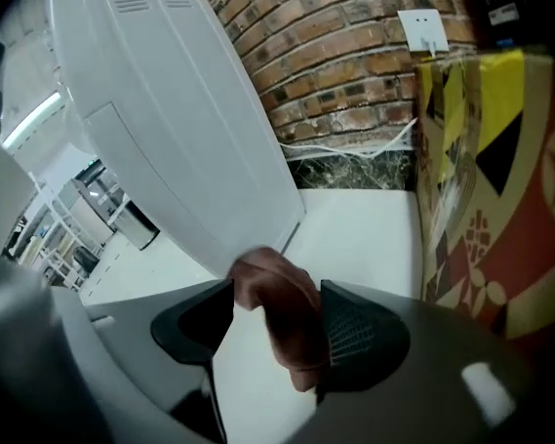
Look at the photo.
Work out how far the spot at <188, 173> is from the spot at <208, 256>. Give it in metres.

approx. 0.134 metres

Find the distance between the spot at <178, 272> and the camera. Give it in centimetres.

approx. 49.4 centimetres

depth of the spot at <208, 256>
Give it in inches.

approx. 9.0 inches

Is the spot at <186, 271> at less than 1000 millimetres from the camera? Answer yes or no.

yes

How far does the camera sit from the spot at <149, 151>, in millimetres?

approx. 138 millimetres

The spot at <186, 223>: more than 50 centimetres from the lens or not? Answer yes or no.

no

